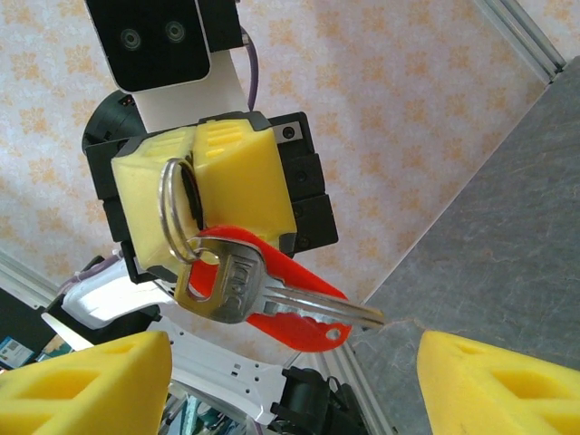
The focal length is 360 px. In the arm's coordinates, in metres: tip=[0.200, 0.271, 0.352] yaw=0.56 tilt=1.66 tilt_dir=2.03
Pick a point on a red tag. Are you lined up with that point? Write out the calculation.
Red tag: pixel (303, 334)
Spot straight below the gripper: (295, 347)
Gap right in the image ≈ 0.001 m
Gap up in the image ≈ 0.006 m
Image right, in the arm's axes = (cos(yaw), sin(yaw)) = (cos(0.56), sin(0.56)) = (0.847, 0.531)
Image up, in the arm's axes = (-sin(yaw), cos(yaw)) = (-0.531, 0.847)
Move = gap right × image right + gap up × image up = 0.001 × (0.847, 0.531) + 0.006 × (-0.531, 0.847) = (-0.002, 0.006) m
Target = tip + move = (0.200, 0.271) + (-0.002, 0.006) = (0.198, 0.277) m
Length of the move = √((-0.002)² + 0.006²) = 0.006 m
Lined up (within 0.02 m)? 0.006 < 0.02, so yes
